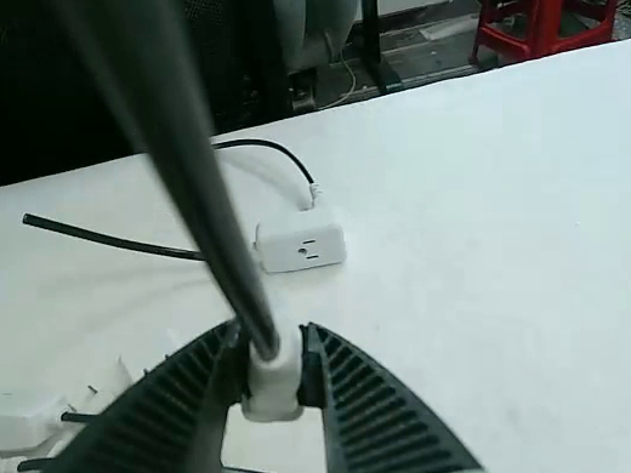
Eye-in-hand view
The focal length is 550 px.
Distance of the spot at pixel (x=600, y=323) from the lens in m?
The depth is 0.260 m.
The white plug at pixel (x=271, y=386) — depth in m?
I'd estimate 0.120 m.
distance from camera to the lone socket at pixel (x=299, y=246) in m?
Estimated at 0.300 m.
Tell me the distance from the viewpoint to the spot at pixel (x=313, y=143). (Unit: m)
I'd estimate 0.399 m.
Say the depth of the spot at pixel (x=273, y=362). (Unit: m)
Estimated at 0.117 m.
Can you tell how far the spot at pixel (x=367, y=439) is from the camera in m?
Around 0.090 m.
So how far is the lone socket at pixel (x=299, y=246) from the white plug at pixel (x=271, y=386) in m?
Somewhere around 0.182 m.
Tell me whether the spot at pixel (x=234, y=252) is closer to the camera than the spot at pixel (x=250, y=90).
yes
